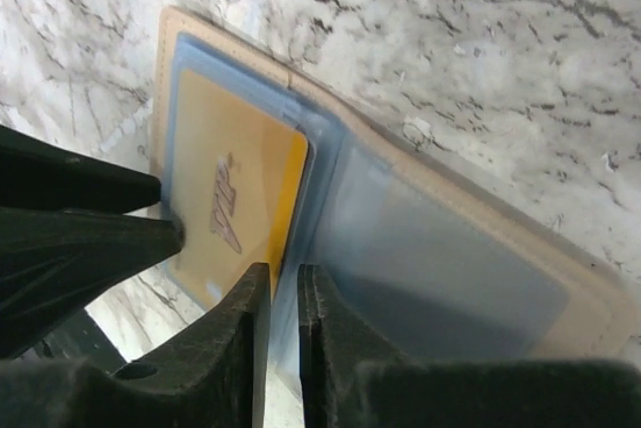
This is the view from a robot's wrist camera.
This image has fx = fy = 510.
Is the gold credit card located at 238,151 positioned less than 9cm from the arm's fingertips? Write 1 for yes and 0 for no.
1

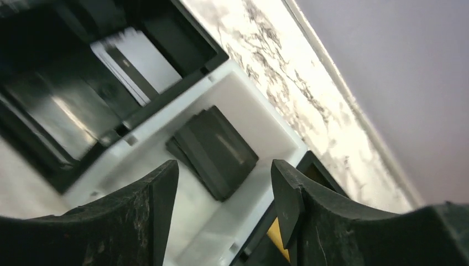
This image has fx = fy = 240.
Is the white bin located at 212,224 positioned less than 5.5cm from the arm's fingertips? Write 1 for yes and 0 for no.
0

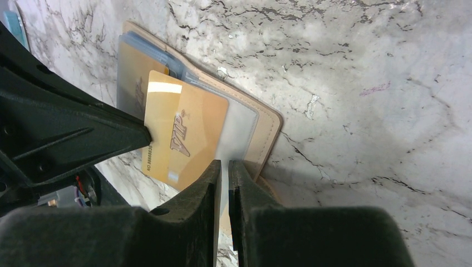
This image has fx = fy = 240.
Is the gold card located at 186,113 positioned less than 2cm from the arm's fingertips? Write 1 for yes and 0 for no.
0

